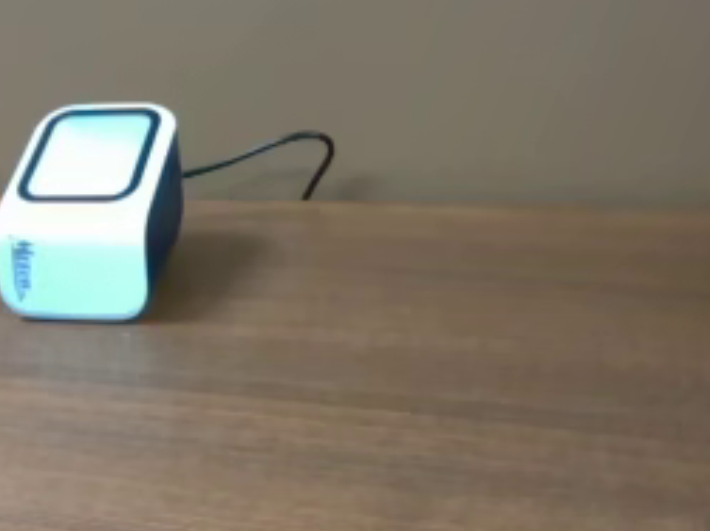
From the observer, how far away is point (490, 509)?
36.3 centimetres

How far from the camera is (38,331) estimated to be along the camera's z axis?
1.616 feet

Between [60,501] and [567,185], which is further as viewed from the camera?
[567,185]

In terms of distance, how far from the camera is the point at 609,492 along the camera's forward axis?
37.2 cm

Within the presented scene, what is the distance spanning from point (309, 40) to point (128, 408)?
11.40 inches

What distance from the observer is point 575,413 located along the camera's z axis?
41.8 cm

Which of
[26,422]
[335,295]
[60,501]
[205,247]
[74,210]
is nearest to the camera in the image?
[60,501]

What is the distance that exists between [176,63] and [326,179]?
0.130 m

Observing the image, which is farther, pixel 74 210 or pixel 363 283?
pixel 363 283

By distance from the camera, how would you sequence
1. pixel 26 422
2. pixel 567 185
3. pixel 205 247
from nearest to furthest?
pixel 26 422
pixel 205 247
pixel 567 185

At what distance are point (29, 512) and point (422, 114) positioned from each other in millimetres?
371

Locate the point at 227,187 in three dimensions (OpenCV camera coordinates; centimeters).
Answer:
(-9.4, -5.6, 66.0)

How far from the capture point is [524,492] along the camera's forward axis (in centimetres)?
37.2

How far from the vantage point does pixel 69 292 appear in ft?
1.622

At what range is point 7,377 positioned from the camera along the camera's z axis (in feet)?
1.481

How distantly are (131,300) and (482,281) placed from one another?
19.6 cm

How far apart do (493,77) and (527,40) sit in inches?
1.16

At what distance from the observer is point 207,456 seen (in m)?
0.394

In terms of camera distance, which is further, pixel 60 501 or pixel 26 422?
pixel 26 422

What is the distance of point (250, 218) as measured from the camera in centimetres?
61.9

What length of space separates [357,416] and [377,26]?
28.2 cm

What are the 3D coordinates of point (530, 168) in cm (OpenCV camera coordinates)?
(11.1, -6.3, 62.6)

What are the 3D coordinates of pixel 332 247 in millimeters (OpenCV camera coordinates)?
(-16, -11, 575)
